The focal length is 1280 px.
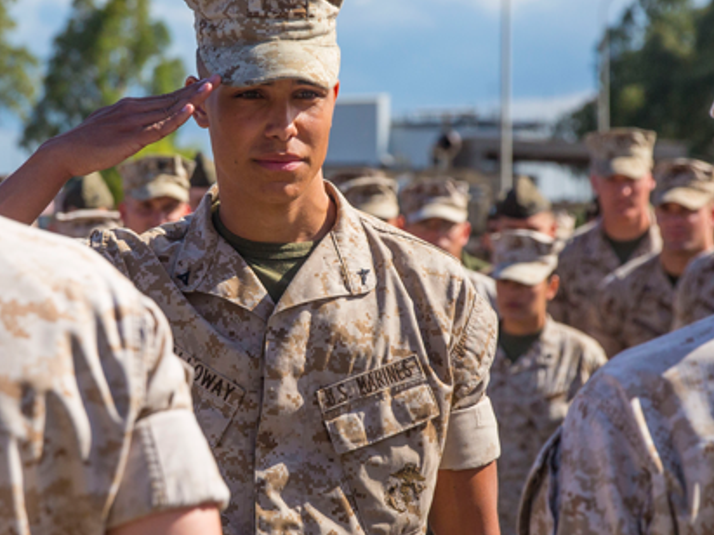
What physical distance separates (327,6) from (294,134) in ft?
1.51

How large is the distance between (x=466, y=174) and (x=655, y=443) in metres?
28.9

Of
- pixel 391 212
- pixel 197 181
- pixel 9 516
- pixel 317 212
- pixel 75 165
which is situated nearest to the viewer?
pixel 9 516

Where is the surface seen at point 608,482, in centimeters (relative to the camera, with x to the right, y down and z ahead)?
(44, 37, 228)

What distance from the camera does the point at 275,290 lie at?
3778mm

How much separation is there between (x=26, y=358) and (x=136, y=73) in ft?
138

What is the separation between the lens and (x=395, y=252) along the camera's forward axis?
3913 millimetres

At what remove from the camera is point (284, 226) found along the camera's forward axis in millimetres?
3874

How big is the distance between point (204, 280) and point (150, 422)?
1.65m

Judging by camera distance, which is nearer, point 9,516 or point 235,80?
point 9,516

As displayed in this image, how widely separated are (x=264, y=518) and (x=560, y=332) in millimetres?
4233

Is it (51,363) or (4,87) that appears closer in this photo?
(51,363)

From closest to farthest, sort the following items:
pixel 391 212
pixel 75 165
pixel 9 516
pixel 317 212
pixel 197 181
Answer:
pixel 9 516 → pixel 75 165 → pixel 317 212 → pixel 391 212 → pixel 197 181

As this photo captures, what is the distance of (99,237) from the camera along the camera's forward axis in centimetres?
393

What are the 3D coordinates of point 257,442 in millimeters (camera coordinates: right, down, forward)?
(-277, 487, 3571)

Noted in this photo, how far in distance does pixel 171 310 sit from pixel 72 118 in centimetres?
3987

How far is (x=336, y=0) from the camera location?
398cm

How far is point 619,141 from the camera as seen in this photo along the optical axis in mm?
9496

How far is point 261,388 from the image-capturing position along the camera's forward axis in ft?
11.9

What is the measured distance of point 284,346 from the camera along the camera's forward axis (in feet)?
12.0

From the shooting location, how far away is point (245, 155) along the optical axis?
373 cm

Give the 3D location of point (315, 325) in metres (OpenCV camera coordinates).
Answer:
(-0.12, 0.17, 3.69)

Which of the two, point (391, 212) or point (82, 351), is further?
point (391, 212)
